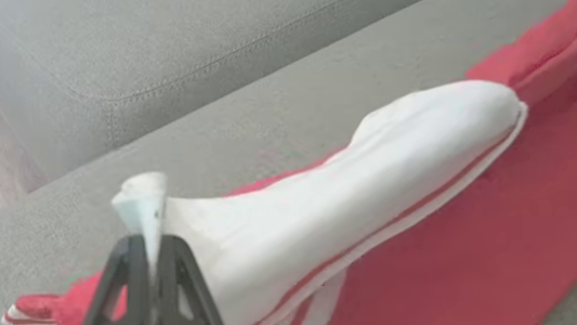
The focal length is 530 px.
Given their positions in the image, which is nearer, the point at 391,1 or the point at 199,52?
the point at 199,52

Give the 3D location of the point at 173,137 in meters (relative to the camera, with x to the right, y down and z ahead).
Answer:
(-0.081, -0.019, 0.374)

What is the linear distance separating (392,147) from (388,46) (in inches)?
11.63

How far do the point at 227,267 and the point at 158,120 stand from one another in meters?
0.416

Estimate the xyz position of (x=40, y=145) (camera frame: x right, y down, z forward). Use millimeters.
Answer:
(-322, -26, 650)

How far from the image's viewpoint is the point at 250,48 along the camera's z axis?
0.571 m

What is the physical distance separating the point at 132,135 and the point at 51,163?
183 millimetres

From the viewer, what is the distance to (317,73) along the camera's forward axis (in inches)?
16.48

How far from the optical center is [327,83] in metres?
0.398

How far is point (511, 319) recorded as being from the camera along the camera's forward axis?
22.1cm

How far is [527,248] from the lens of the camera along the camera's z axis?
9.73 inches

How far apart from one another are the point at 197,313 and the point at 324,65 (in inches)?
14.12

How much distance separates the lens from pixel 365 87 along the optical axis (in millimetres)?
383

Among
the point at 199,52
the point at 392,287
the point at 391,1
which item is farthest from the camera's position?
the point at 391,1

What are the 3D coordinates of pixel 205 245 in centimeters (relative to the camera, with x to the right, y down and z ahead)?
(-1.9, 1.9, 12.3)

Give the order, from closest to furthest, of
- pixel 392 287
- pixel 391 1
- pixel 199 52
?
pixel 392 287, pixel 199 52, pixel 391 1

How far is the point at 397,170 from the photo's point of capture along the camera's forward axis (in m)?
0.150

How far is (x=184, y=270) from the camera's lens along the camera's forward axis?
0.300 feet

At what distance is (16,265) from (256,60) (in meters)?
0.360

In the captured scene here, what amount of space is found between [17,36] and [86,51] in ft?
0.599

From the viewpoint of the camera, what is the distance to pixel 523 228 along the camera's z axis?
10.06 inches
